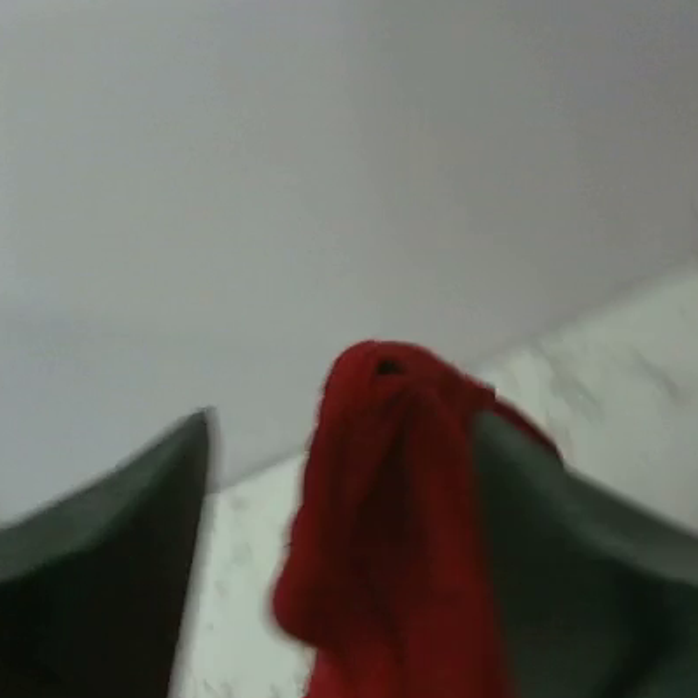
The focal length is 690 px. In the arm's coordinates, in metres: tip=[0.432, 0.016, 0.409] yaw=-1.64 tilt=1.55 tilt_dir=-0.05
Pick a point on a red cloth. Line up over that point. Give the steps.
Red cloth: at (382, 586)
Spot straight below the gripper: (365, 444)
Offset right in the picture ≈ -0.016 m, ignoring height (the point only appears right of the landing spot because of the viewpoint)
Offset up in the picture ≈ -0.022 m
Picture right, in the arm's axes = (cos(yaw), sin(yaw)) = (cos(-1.64), sin(-1.64)) = (-0.069, -0.998)
Picture up, in the arm's axes = (-sin(yaw), cos(yaw)) = (0.998, -0.069)
Move = offset right · picture right + offset up · picture up = -0.016 · (-0.069, -0.998) + (-0.022) · (0.998, -0.069) = (-0.021, 0.017) m
Goal = tip + move = (0.432, 0.016) + (-0.021, 0.017) = (0.411, 0.033) m
Length of the move = √((-0.021)² + 0.017²) = 0.027 m
Lined up before moving (within 0.02 m)? 0.027 ≥ 0.02, so no
